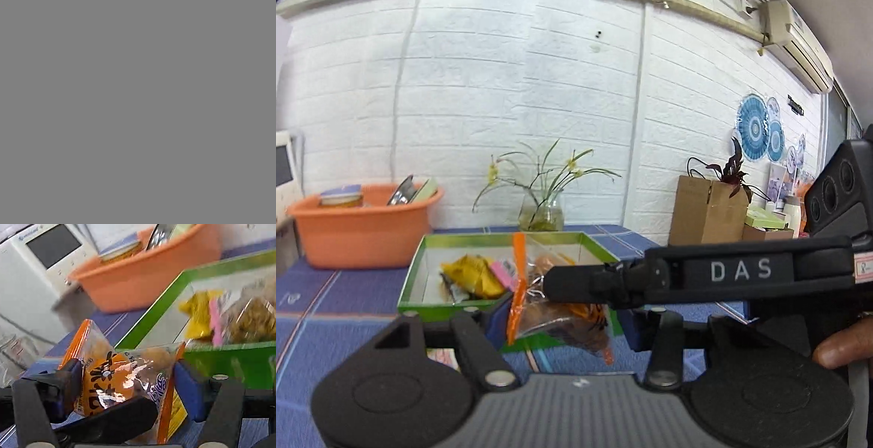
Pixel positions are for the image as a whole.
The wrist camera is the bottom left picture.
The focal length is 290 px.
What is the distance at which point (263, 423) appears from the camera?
9.27 inches

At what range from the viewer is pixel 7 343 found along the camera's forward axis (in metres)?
0.773

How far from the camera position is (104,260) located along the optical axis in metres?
0.647

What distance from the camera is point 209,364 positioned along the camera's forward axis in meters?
0.263

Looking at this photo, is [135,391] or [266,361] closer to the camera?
[135,391]

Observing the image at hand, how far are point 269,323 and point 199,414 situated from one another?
0.170 meters

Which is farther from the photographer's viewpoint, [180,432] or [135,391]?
[180,432]

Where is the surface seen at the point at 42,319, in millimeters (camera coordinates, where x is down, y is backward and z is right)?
(-44, -836, -282)

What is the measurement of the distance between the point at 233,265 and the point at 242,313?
0.596ft

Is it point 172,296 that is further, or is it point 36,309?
point 36,309

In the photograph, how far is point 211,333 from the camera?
284mm

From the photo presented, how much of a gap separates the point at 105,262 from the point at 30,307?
31.6cm

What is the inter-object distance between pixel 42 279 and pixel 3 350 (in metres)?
0.240

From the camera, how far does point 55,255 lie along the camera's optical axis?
764mm

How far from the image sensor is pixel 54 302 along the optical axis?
75.3 centimetres

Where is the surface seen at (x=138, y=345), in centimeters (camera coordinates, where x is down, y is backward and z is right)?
(1.1, -37.0, 0.0)

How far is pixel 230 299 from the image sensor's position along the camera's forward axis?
27.4 centimetres

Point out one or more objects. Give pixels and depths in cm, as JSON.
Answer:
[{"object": "white appliance", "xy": [33, 260], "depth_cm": 71.5}]
